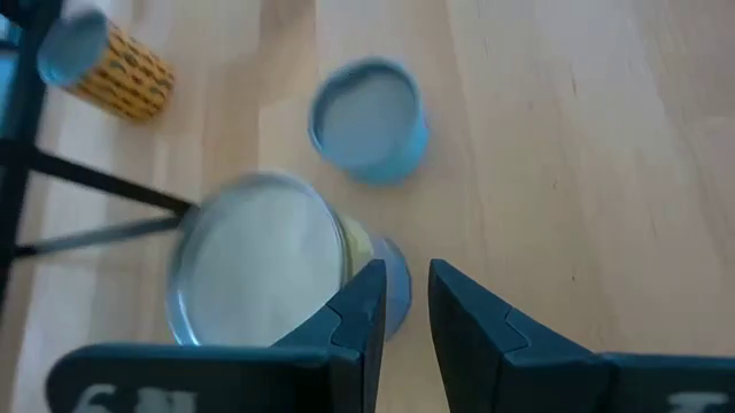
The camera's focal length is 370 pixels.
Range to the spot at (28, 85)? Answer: 13.9 inches
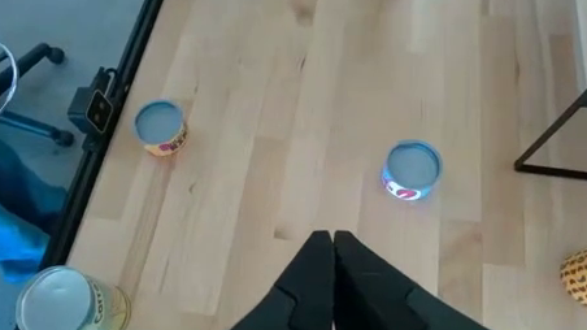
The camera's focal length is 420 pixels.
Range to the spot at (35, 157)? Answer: 58.1 inches
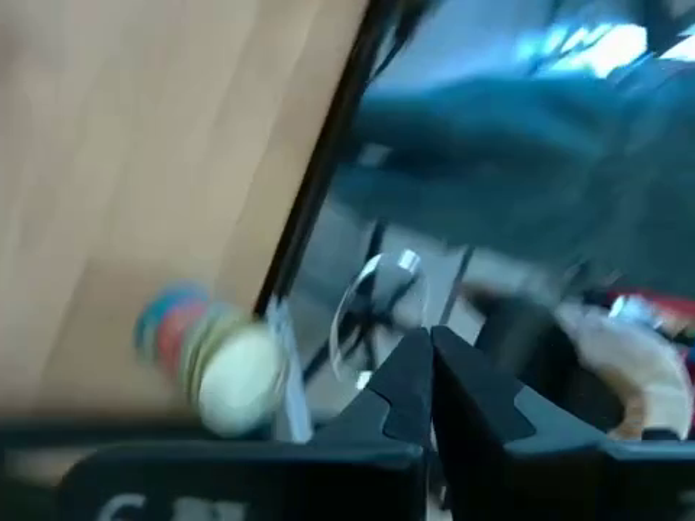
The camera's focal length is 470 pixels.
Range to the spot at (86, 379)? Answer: 13.3 inches
